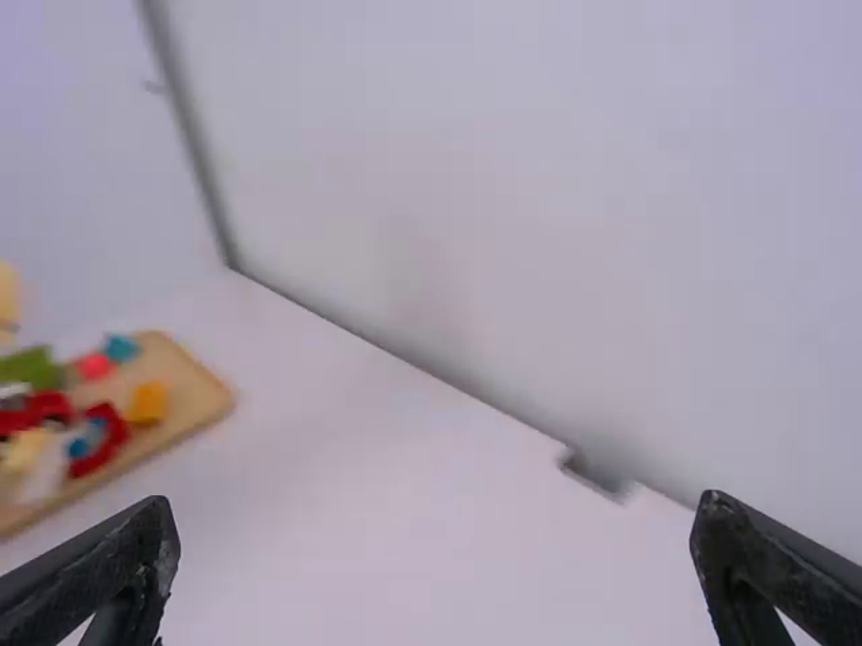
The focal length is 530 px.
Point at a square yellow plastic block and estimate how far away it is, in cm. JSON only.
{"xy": [148, 409], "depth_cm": 56.5}
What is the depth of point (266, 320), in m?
0.73
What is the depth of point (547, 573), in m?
0.38
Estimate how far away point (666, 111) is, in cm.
32.8
